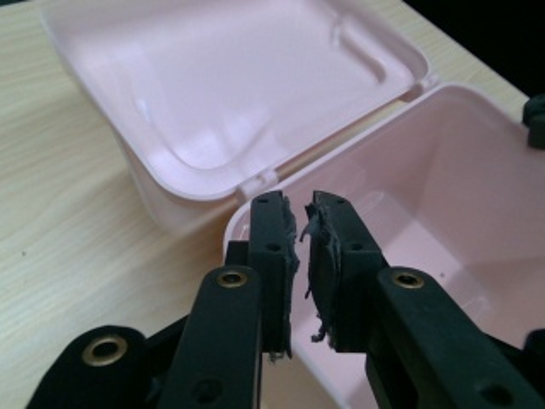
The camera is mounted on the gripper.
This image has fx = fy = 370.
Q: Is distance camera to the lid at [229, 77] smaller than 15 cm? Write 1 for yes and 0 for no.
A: 0
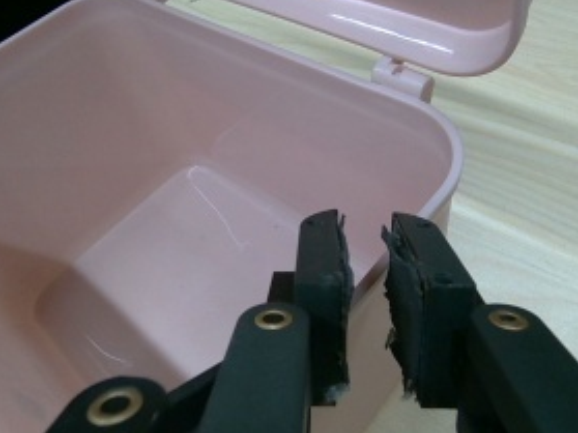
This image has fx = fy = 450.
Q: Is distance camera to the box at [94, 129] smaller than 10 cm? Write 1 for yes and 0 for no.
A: 0
